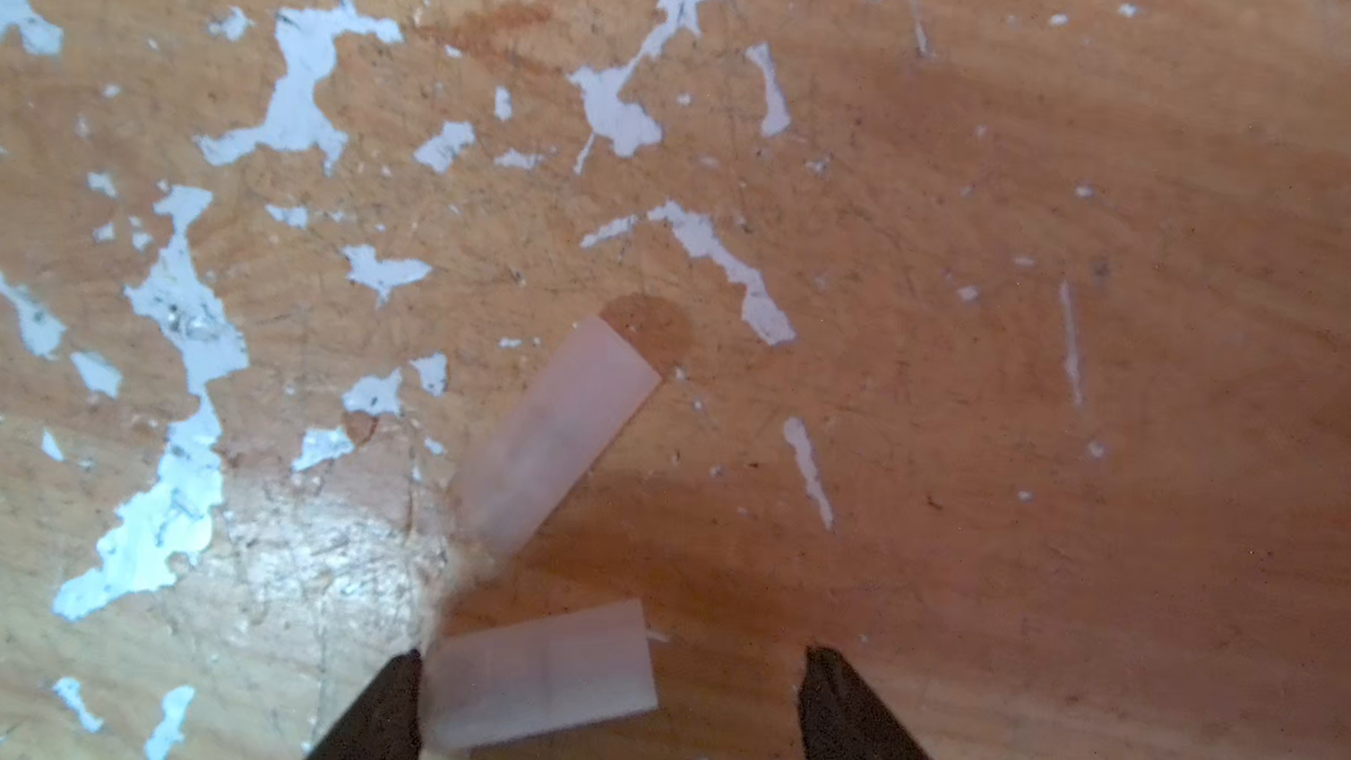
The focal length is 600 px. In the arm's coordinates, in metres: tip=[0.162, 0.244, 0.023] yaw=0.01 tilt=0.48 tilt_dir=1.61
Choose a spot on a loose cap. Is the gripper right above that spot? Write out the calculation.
Loose cap: pixel (545, 674)
Where the gripper would land: (609, 681)
Gap right in the image ≈ -0.010 m
Gap up in the image ≈ 0.002 m
Image right, in the arm's axes = (cos(yaw), sin(yaw)) = (cos(0.01), sin(0.01)) = (1.000, 0.010)
Image up, in the arm's axes = (-sin(yaw), cos(yaw)) = (-0.010, 1.000)
Move = gap right × image right + gap up × image up = -0.010 × (1.000, 0.010) + 0.002 × (-0.010, 1.000) = (-0.010, 0.002) m
Target = tip + move = (0.162, 0.244) + (-0.010, 0.002) = (0.152, 0.246) m
Distance to move = √((-0.010)² + 0.002²) = 0.010 m
Lined up (within 0.02 m)? 0.010 < 0.02, so yes
